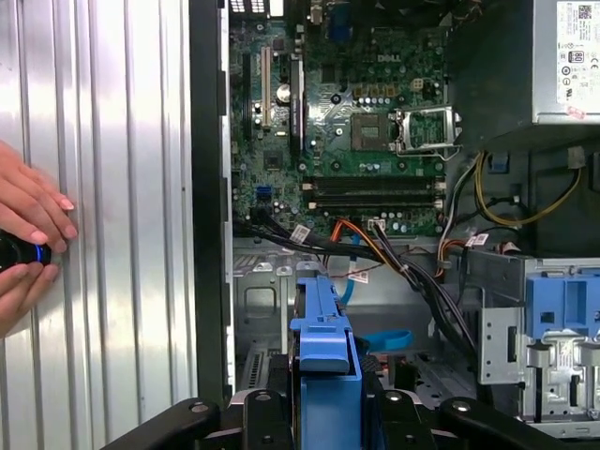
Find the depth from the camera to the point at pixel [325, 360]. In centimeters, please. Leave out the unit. 12.6
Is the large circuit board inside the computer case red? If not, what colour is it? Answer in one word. Green
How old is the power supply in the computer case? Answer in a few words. Can't tell from the photo.
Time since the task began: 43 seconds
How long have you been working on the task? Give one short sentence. I have been working on the task for 43 seconds.
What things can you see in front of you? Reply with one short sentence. I see an open computer case with a circuit board, cables, a power supply and blue plastic parts, plus a ribbed metal surface and someone's hands.
